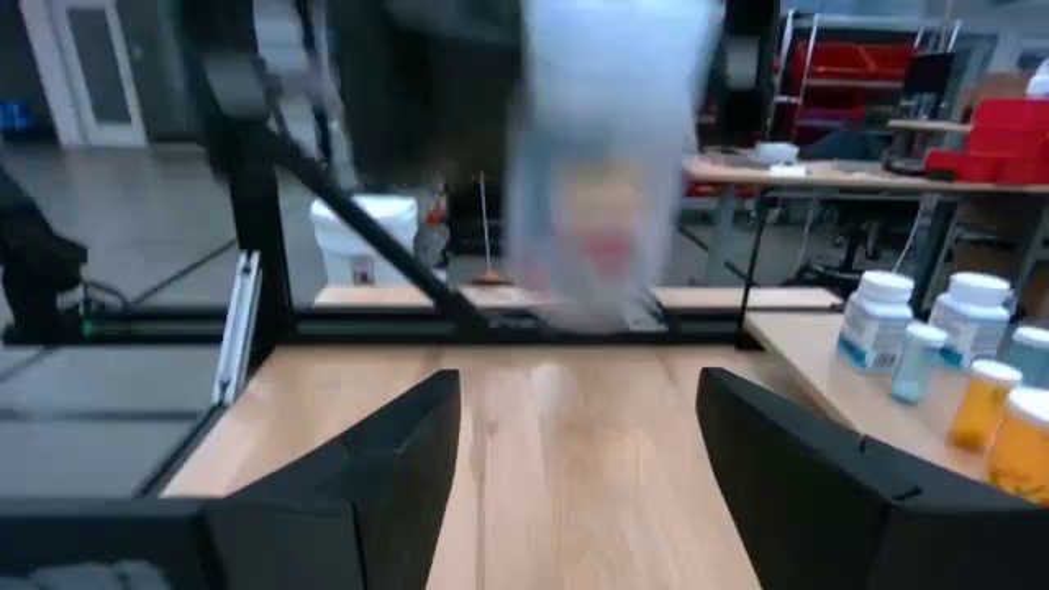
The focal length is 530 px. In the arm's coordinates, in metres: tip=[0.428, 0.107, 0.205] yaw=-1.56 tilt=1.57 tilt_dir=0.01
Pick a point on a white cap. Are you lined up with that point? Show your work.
White cap: at (989, 369)
Going straight down, the gripper lands: below the picture
Gap right in the picture ≈ 0.303 m
Gap up in the picture ≈ 0.223 m
Picture right, in the arm's axes = (cos(yaw), sin(yaw)) = (cos(-1.56), sin(-1.56)) = (0.011, -1.000)
Picture up, in the arm's axes = (-sin(yaw), cos(yaw)) = (1.000, 0.011)
Move = gap right × picture right + gap up × picture up = 0.303 × (0.011, -1.000) + 0.223 × (1.000, 0.011) = (0.226, -0.301) m
Target = tip + move = (0.428, 0.107) + (0.226, -0.301) = (0.654, -0.194) m
Distance to move = √(0.226² + (-0.301)²) = 0.376 m
Lined up (within 0.02 m)? 0.376 ≥ 0.02, so no
